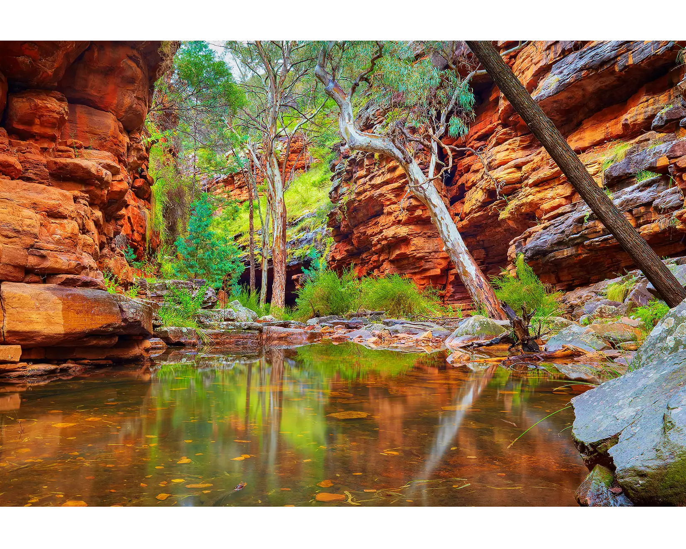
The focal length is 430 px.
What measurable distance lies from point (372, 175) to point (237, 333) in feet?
32.9

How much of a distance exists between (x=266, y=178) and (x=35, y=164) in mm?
11627

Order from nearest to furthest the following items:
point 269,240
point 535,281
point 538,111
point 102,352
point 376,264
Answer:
point 538,111 < point 102,352 < point 535,281 < point 376,264 < point 269,240

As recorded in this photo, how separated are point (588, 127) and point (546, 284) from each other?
4079mm

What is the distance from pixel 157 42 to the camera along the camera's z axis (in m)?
7.77

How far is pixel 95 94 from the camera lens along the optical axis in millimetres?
6876

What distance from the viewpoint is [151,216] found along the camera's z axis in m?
11.1

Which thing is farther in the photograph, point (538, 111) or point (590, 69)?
point (590, 69)

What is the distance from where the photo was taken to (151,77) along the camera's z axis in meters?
8.50

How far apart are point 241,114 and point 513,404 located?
2074 centimetres

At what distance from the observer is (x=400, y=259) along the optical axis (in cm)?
1583

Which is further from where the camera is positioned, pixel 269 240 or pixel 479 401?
pixel 269 240

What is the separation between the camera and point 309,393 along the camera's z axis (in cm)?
342

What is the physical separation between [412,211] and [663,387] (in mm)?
13988

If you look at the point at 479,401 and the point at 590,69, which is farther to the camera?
the point at 590,69

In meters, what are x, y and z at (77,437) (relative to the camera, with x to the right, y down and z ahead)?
(-1.31, 0.80, 2.15)

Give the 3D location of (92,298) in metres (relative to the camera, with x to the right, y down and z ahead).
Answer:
(-2.68, 0.25, 4.67)

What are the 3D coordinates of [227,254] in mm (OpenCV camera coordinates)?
(-3616, -624, 13497)

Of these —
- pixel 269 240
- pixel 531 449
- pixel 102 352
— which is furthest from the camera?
pixel 269 240

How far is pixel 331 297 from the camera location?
1306 cm

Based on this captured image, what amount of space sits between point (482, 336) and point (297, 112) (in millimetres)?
13050

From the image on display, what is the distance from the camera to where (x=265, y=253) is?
18411mm

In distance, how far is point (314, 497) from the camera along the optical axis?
145cm
